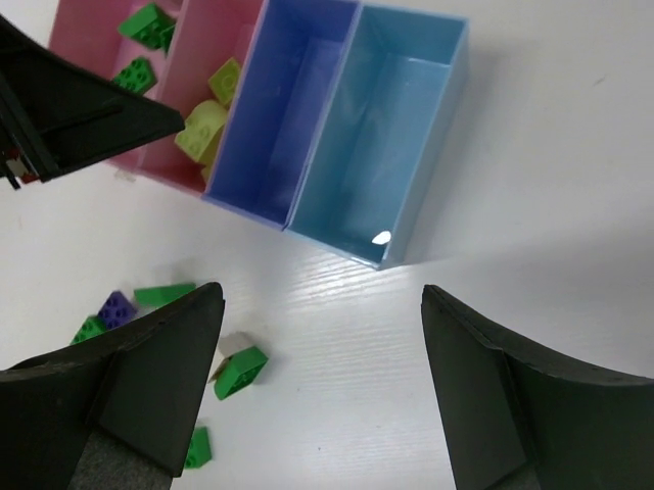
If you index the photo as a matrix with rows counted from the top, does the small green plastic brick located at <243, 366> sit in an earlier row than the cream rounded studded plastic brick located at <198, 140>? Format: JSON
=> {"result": "no"}
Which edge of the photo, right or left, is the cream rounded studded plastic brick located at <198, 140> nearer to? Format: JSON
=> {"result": "left"}
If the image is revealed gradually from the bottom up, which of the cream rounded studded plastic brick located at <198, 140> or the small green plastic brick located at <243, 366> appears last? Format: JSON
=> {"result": "the cream rounded studded plastic brick"}
